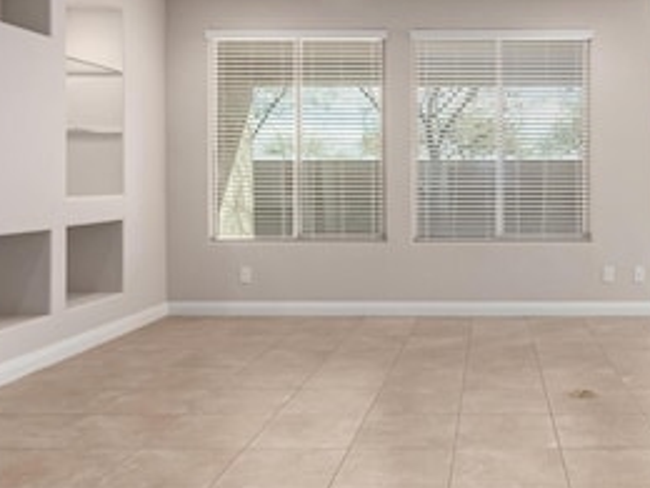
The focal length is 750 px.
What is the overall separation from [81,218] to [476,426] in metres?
3.44

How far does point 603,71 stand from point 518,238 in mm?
1666

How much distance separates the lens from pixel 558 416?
12.4ft

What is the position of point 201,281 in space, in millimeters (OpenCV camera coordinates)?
(-1036, 314, 7112)

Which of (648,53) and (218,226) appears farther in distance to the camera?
(218,226)

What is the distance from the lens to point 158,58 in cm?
688

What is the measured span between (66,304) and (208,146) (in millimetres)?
1889

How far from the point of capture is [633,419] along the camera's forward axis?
144 inches

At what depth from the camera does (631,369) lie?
15.1ft

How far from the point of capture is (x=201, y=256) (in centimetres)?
710

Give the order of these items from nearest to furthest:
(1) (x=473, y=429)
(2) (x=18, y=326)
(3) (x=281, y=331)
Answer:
1. (1) (x=473, y=429)
2. (2) (x=18, y=326)
3. (3) (x=281, y=331)

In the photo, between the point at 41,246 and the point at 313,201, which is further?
the point at 313,201

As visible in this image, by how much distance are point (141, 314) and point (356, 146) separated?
7.45 ft

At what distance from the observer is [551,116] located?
20.7 feet

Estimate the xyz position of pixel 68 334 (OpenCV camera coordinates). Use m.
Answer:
(-1.72, 0.61, 5.80)

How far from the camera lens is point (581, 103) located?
20.4ft

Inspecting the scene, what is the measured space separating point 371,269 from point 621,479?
3930 mm

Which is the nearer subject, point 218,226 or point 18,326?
point 18,326

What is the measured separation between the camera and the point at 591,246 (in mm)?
6274

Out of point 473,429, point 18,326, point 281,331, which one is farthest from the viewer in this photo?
point 281,331

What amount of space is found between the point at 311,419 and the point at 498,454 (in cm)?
109

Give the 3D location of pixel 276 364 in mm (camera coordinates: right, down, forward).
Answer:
(-278, 789, 5240)

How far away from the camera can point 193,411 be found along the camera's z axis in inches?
169
